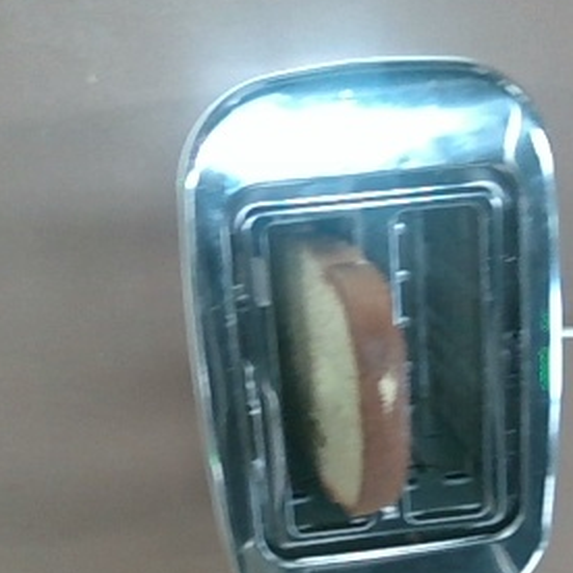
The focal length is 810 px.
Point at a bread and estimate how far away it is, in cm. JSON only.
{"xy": [345, 341], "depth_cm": 28.8}
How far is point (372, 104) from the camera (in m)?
0.309
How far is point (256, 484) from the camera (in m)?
0.352
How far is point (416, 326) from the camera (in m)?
0.428
